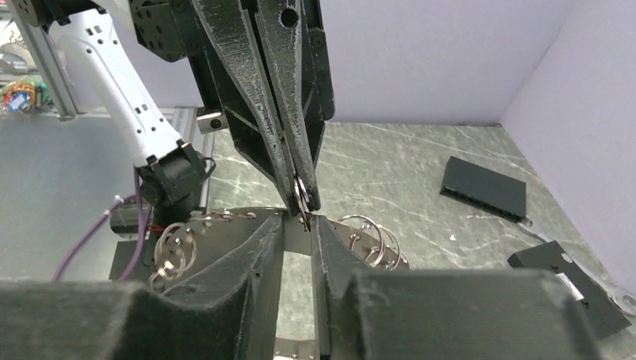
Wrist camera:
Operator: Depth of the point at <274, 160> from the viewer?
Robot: Approximately 14.4 centimetres.
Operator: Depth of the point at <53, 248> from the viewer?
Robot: Approximately 53.8 centimetres.
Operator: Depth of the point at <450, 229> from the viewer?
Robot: Approximately 67.2 centimetres.
